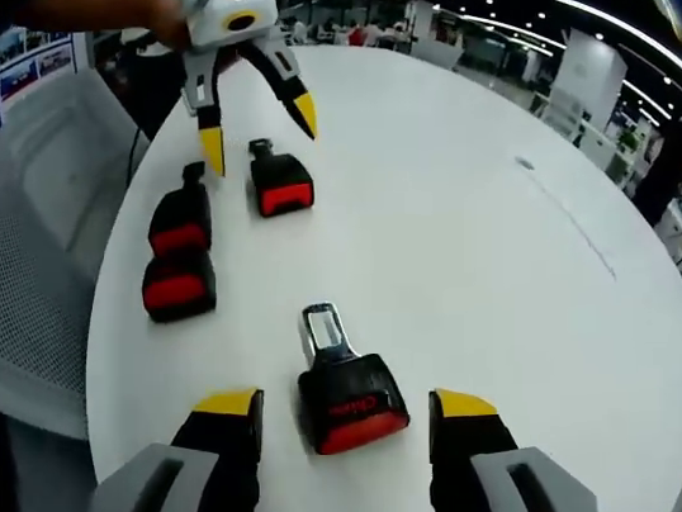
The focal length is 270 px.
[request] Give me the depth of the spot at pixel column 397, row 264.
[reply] 21.3 centimetres
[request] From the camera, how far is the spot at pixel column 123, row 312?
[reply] 15.9 centimetres
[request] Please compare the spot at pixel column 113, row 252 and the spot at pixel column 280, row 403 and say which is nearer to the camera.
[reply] The spot at pixel column 280, row 403
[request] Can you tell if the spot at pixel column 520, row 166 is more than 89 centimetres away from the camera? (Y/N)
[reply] N
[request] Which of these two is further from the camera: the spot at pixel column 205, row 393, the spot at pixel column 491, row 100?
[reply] The spot at pixel column 491, row 100
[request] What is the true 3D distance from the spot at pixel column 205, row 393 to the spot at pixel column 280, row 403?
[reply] 4.8 centimetres
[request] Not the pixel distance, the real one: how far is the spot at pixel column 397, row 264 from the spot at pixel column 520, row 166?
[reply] 36.4 centimetres
